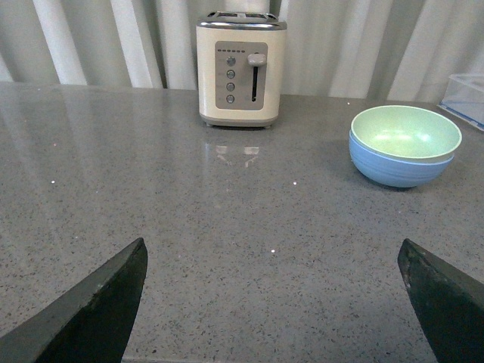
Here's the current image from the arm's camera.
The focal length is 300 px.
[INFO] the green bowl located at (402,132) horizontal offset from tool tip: Right by 23.9 centimetres
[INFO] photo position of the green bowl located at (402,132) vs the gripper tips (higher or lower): Higher
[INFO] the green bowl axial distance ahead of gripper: 36.2 centimetres
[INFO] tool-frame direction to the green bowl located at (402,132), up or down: Down
